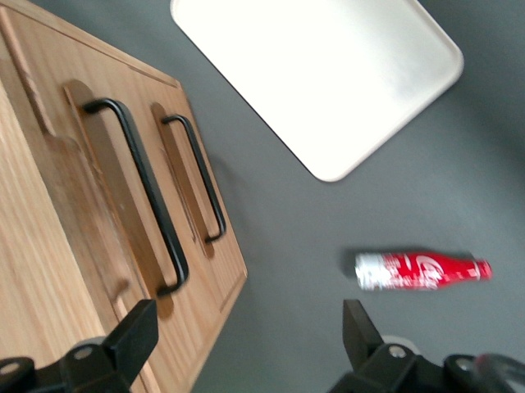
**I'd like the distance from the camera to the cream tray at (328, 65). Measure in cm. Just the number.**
48

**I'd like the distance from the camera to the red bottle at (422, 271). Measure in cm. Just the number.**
46

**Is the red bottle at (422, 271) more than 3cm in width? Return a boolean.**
true

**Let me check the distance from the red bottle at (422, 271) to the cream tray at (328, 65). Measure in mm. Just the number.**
339

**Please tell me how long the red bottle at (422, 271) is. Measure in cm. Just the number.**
20

